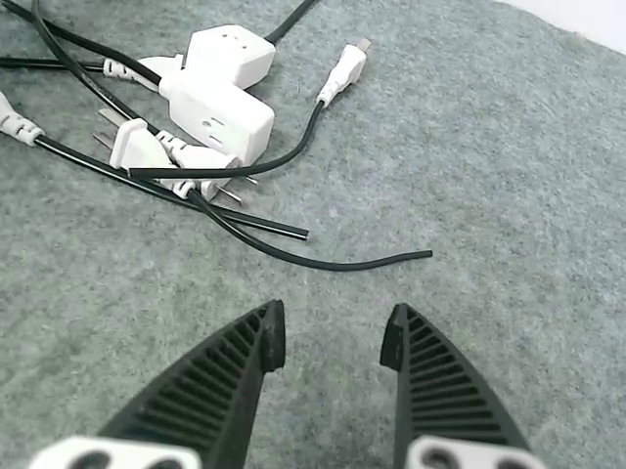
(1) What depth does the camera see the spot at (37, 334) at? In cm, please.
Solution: 16.2 cm
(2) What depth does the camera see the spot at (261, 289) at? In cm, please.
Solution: 18.8 cm
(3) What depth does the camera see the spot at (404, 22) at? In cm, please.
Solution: 31.3 cm
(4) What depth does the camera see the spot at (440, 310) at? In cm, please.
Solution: 20.1 cm
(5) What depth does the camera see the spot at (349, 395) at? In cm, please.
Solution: 17.4 cm
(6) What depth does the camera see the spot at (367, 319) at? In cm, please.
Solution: 19.1 cm
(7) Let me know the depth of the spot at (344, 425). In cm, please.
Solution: 16.8 cm
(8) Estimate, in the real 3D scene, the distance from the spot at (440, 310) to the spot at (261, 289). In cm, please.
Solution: 8.1 cm
